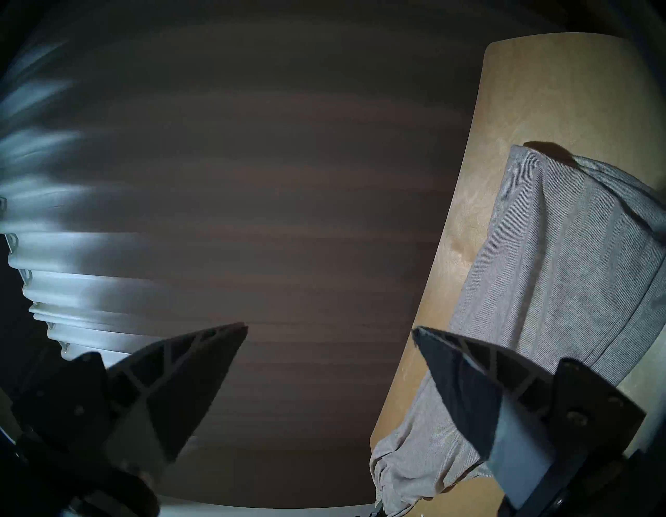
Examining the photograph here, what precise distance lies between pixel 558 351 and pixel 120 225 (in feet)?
4.349

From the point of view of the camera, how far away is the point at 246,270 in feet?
3.530

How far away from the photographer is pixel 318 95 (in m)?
0.752

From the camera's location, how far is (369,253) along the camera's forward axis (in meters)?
1.069

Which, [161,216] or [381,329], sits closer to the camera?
[161,216]

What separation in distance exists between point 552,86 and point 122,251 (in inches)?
55.30

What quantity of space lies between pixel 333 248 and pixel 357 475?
2041 mm

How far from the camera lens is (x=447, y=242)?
1.484ft

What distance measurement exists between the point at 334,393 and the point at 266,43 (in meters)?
1.817

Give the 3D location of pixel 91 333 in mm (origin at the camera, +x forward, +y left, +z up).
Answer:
(1249, 1406, -456)

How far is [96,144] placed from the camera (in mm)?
766

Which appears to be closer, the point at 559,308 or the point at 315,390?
the point at 559,308

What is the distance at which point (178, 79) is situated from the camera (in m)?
0.693

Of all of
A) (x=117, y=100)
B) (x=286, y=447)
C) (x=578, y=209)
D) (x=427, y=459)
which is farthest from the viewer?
(x=286, y=447)

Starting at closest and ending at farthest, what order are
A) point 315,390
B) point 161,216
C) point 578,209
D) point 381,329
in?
point 578,209
point 161,216
point 381,329
point 315,390

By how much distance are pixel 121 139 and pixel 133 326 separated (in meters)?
0.967

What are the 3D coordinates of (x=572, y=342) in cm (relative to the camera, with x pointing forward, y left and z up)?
(19.2, -22.6, -8.0)

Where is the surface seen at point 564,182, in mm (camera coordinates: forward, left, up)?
(209, -232, 73)

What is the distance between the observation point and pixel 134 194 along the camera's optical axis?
0.877 m

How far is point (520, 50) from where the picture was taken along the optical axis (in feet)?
0.807

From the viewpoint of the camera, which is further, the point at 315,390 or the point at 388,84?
the point at 315,390

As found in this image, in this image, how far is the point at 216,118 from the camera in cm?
76.8

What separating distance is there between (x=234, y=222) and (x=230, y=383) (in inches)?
43.48
